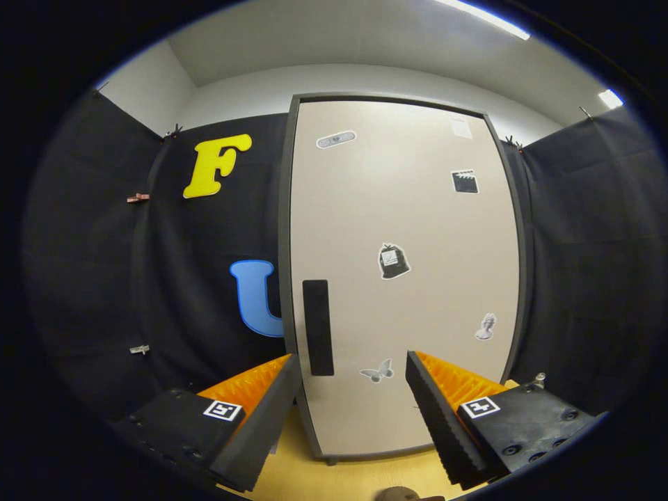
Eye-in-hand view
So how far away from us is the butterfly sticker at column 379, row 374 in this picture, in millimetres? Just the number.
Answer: 294
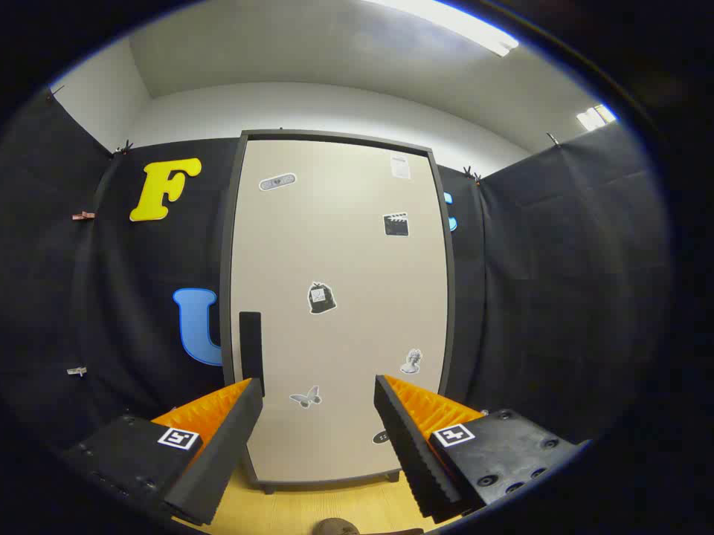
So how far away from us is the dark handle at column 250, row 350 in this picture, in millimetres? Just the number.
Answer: 314
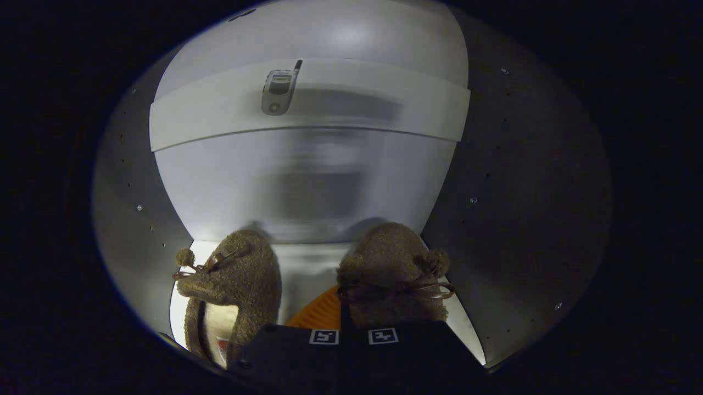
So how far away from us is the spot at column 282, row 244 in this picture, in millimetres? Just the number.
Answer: 215
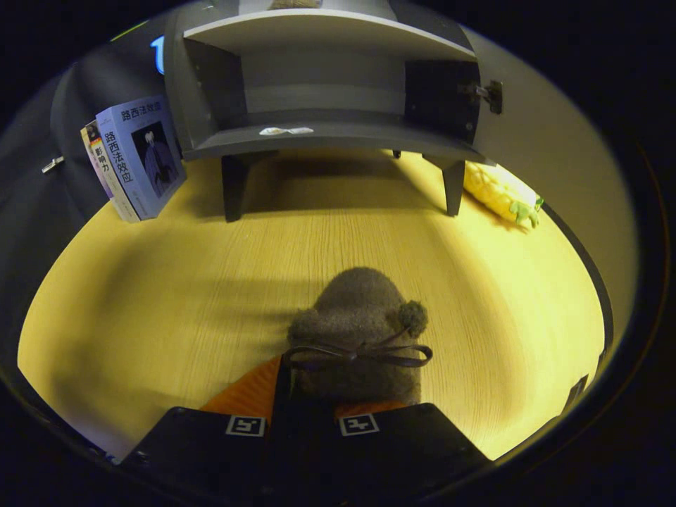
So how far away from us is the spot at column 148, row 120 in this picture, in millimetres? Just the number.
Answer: 229
